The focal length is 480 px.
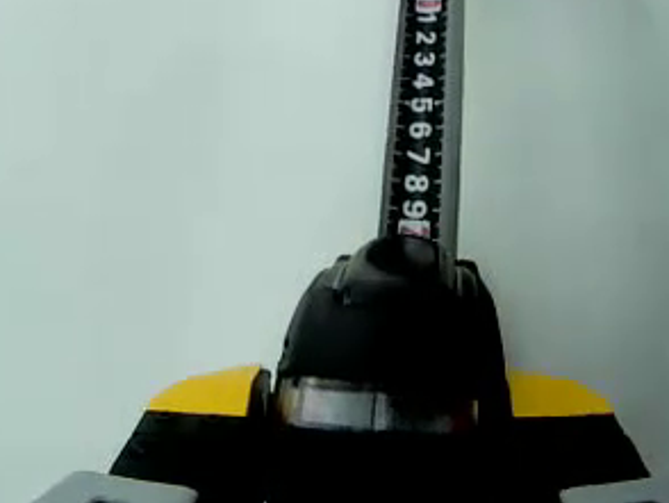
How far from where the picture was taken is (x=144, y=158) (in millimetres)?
198

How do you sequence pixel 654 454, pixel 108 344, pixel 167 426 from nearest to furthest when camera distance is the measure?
1. pixel 167 426
2. pixel 654 454
3. pixel 108 344

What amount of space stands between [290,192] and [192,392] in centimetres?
10.0

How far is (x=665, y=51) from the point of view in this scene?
17.1 cm

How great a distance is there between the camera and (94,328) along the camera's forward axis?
0.184m

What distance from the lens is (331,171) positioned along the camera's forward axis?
0.184 meters

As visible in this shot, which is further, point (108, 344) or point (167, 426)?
point (108, 344)

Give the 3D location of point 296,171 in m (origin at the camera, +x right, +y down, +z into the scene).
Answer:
(-0.015, -0.031, 0.186)

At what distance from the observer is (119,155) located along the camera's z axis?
20.0cm

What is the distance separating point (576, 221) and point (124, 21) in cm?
24.0

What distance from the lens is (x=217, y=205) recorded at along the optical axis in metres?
0.188

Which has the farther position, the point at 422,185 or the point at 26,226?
the point at 26,226

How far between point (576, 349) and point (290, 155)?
0.436ft

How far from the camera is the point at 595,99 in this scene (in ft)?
0.569

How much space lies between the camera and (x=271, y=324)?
177mm

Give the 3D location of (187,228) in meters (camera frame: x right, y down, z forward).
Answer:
(-0.059, -0.007, 0.188)

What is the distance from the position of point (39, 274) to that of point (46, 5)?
172mm

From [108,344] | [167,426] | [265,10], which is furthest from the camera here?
[265,10]

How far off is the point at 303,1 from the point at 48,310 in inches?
7.31

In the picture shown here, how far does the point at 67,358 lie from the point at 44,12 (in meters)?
0.207

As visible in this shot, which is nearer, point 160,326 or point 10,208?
point 160,326

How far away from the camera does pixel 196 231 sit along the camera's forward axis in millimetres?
187

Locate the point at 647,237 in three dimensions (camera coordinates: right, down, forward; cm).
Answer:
(12.1, 0.0, 16.1)
